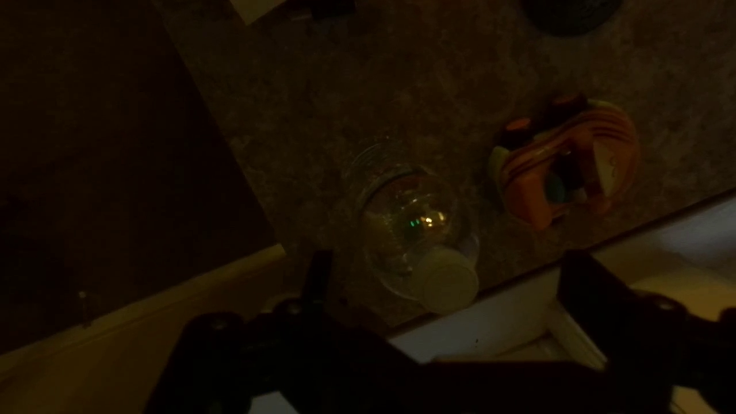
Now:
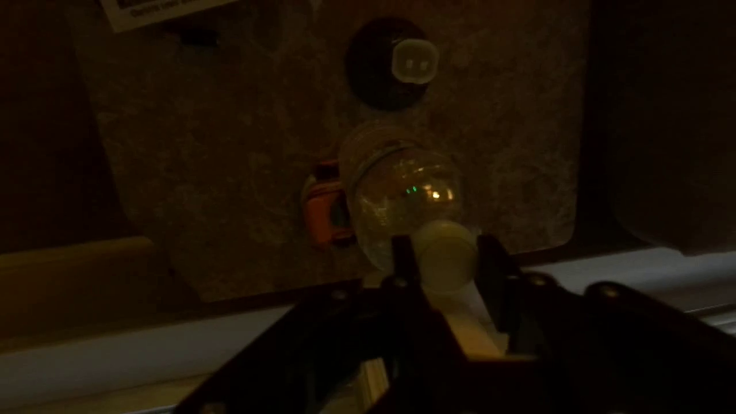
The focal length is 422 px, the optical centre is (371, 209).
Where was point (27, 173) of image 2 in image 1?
[124, 223]
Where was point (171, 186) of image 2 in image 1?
[330, 205]
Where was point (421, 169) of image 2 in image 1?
moved
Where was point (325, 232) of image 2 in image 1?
[544, 214]
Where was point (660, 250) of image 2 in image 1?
out of view
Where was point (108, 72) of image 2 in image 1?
[232, 84]
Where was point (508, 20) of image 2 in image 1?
out of view
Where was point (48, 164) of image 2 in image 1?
[141, 208]
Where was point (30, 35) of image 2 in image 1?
[87, 80]
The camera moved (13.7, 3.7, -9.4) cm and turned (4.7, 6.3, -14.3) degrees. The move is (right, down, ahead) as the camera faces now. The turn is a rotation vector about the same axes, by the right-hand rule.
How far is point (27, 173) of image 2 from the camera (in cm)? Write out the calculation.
Match in image 1: (124, 223)
Lens distortion: small
Corrected for the turn = (124, 223) rotated by (-4.7, -6.3, 14.3) degrees = (58, 187)
Shift in x = 58 - 27 = 31 px
Pixels from centre = 58 - 371 = -313 px
Depth = (focal length * move right - pixels from centre * move ahead) / shift = (422 * 13.7 - (-313) * (-9.4)) / 31 = (5781.4 - 2942.2) / 31 = 2839.2 / 31 = 91.6 cm
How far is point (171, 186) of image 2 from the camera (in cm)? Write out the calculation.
Match in image 1: (330, 205)
Lens distortion: small
Corrected for the turn = (330, 205) rotated by (-4.7, -6.3, 14.3) degrees = (281, 224)
Shift in x = 281 - 171 = 110 px
Pixels from centre = 281 - 371 = -90 px
Depth = (focal length * move right - pixels from centre * move ahead) / shift = (422 * 13.7 - (-90) * (-9.4)) / 110 = (5781.4 - 846) / 110 = 4935.4 / 110 = 44.9 cm
